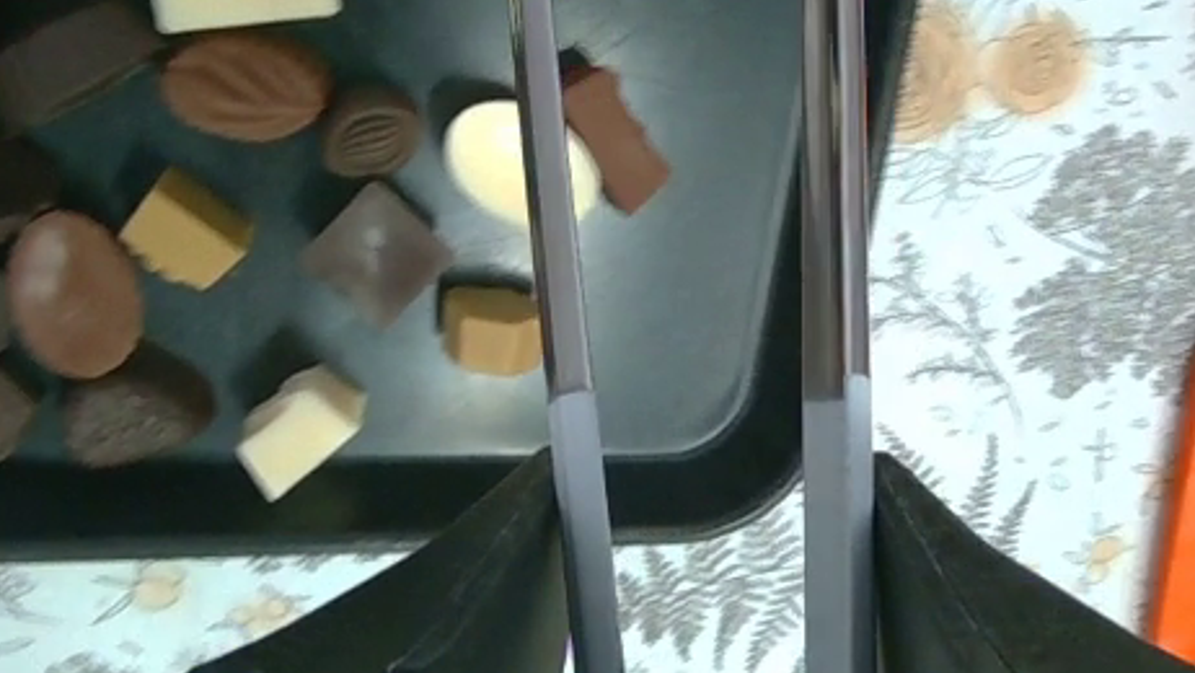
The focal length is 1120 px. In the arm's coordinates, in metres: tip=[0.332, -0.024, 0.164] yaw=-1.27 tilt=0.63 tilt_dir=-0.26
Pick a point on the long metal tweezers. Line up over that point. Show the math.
Long metal tweezers: at (572, 415)
Going straight down, the gripper lands at: (520, 223)
Offset right in the picture ~ -0.022 m (measured parallel to the ground, though from here the point appears right of the landing spot)
Offset up in the picture ~ 0.016 m (measured parallel to the ground, though from here the point appears below the landing spot)
Picture right, in the arm's axes = (cos(yaw), sin(yaw)) = (cos(-1.27), sin(-1.27)) = (0.296, -0.955)
Picture up, in the arm's axes = (-sin(yaw), cos(yaw)) = (0.955, 0.296)
Move = offset right * picture right + offset up * picture up = -0.022 * (0.296, -0.955) + 0.016 * (0.955, 0.296) = (0.009, 0.026) m
Goal = tip + move = (0.332, -0.024) + (0.009, 0.026) = (0.341, 0.002) m
Length of the move = sqrt(0.009**2 + 0.026**2) = 0.028 m
Lined up before moving (within 0.02 m)? 0.028 >= 0.02, so no
